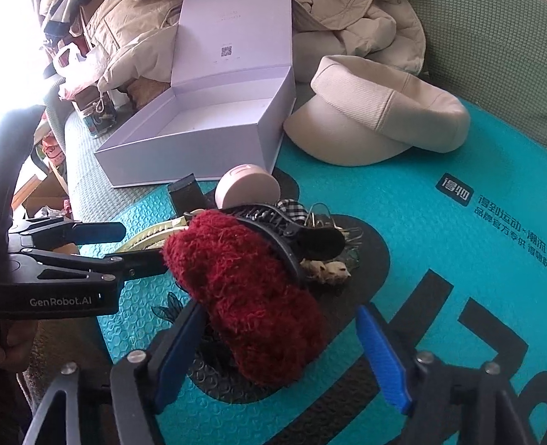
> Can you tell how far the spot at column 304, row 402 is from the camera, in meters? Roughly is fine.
about 0.12 m
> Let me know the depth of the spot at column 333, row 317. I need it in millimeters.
about 154 mm
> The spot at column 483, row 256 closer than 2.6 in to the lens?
nope
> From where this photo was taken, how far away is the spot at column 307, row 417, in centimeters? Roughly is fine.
about 11 cm
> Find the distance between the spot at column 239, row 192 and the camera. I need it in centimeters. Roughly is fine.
about 19 cm
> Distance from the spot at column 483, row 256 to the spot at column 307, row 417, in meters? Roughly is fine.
about 0.18 m
